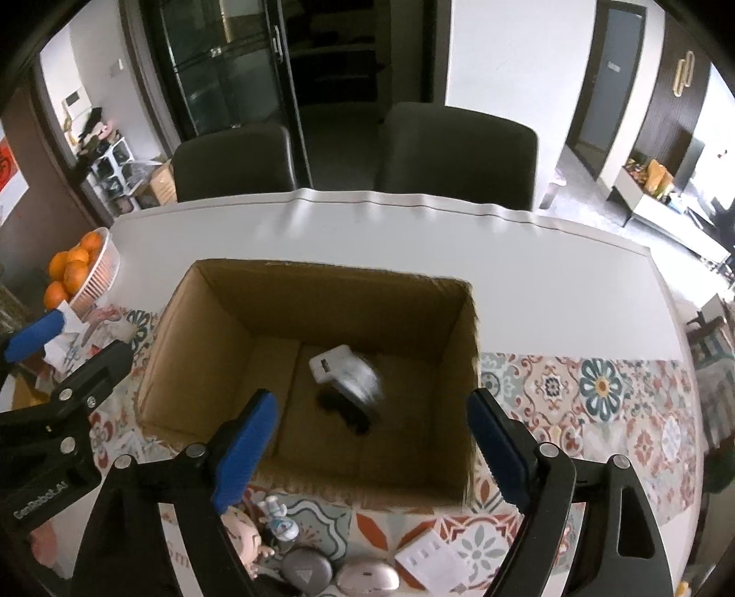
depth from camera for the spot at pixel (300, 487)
around 13.3 cm
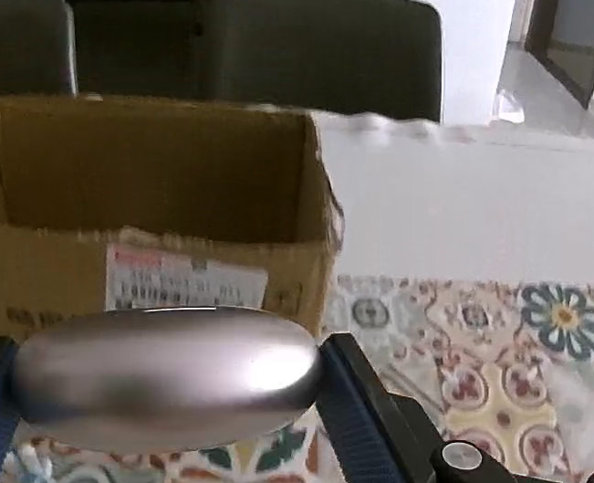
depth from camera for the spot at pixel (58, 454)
around 31.2 cm
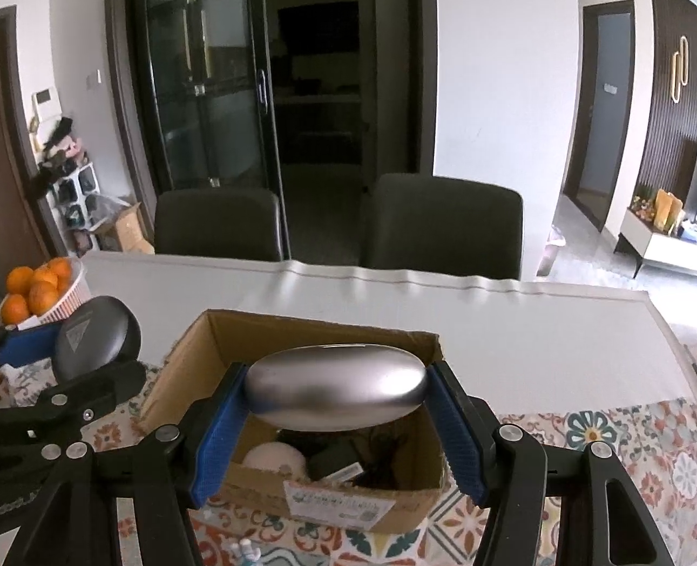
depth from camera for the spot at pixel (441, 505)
around 28.9 cm
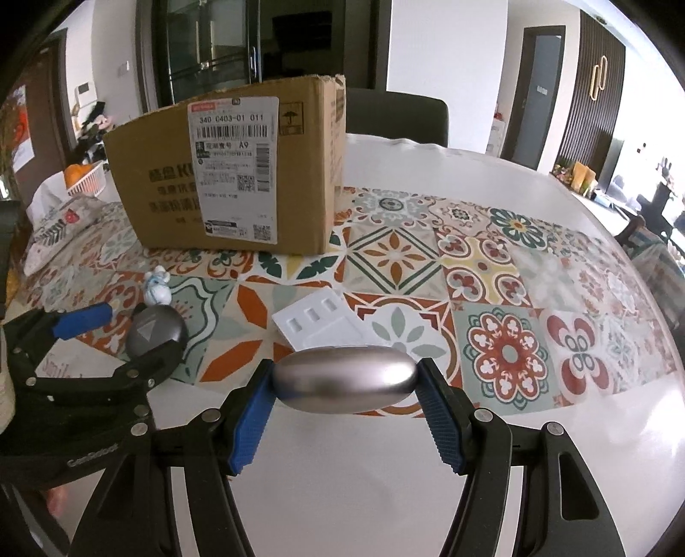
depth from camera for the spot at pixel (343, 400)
around 9.8 cm
